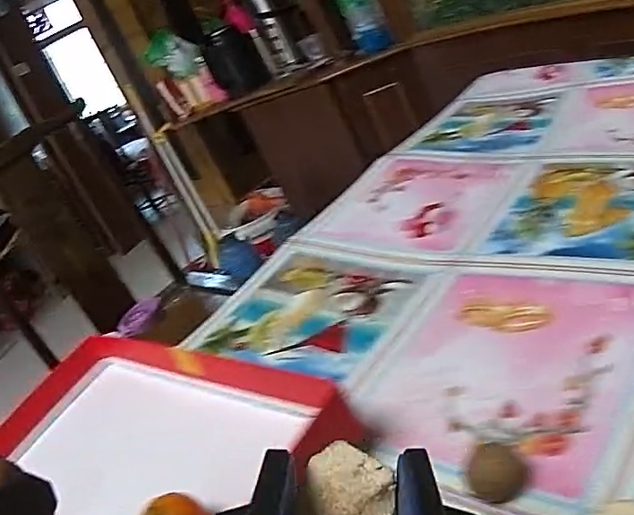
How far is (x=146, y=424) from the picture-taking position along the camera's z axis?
31.2 centimetres

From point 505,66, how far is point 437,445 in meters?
1.297

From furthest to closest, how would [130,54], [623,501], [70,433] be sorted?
[130,54] → [70,433] → [623,501]

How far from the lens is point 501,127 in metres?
0.502

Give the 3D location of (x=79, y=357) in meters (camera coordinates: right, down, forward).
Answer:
(-0.185, 0.073, 0.395)

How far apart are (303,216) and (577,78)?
1463mm

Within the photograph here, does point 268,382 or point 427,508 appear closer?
point 427,508

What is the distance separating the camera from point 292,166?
1815 mm

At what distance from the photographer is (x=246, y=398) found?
0.285m

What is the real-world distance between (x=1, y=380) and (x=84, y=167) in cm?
152.6

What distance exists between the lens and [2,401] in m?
2.662

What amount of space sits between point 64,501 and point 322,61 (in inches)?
61.73

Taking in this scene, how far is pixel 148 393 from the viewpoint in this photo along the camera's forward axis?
34.3cm

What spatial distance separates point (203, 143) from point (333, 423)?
207.8 centimetres

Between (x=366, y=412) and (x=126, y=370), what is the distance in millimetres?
205

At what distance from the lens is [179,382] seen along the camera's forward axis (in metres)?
0.334

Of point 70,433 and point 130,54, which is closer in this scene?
point 70,433

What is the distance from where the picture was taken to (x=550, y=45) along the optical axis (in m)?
1.185

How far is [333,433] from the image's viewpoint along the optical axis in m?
0.216

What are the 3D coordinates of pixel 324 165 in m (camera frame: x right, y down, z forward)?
(0.022, -0.289, 1.711)

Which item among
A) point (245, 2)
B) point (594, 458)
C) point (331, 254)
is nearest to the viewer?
point (594, 458)

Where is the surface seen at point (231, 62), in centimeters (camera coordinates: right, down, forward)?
(-28.0, -64.2, 171.6)

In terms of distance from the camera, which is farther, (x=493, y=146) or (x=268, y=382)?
(x=493, y=146)
